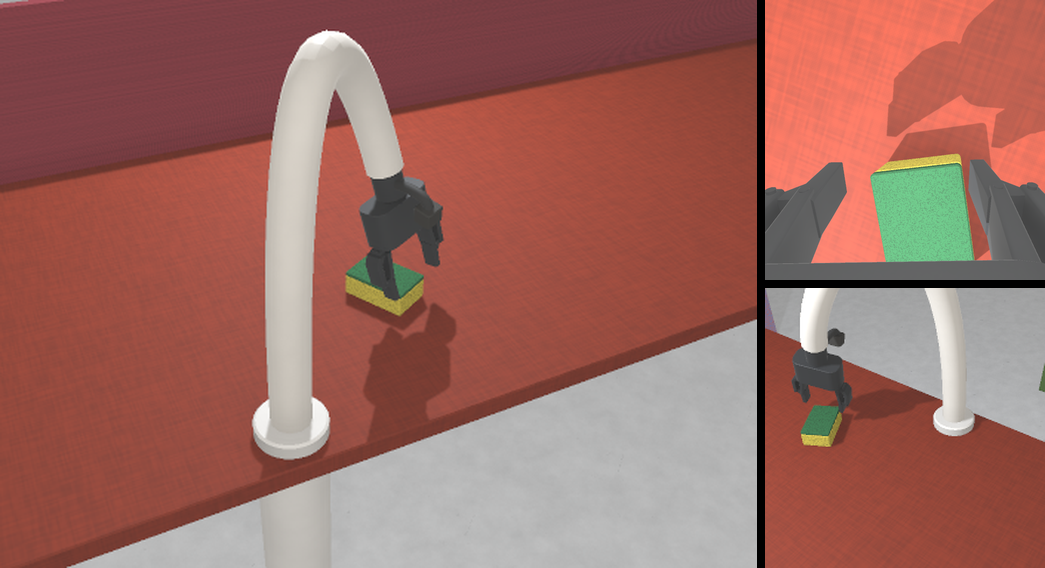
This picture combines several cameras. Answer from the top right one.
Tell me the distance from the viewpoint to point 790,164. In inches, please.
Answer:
8.1
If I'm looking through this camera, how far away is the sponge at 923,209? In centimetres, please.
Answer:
14.4
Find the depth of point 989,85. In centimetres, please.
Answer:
15.8
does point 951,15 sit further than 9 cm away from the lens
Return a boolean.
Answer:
True
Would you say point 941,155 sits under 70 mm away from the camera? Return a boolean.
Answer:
False
